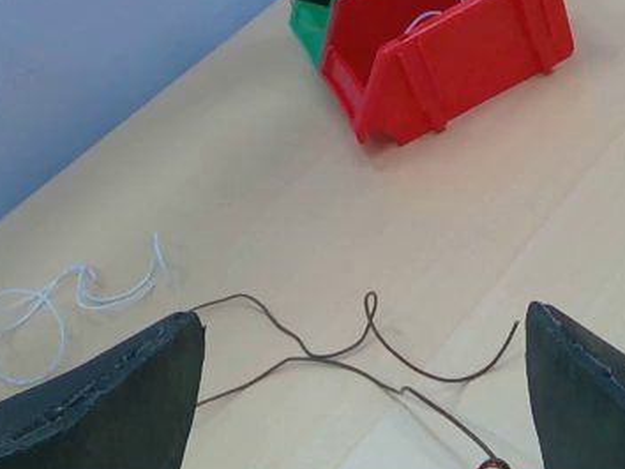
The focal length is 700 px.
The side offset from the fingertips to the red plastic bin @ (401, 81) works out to 1.7 cm to the right.
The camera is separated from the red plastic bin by 46.0 cm.
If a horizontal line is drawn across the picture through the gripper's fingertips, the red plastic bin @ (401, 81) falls above it.
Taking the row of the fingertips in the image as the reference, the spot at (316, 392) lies below it.
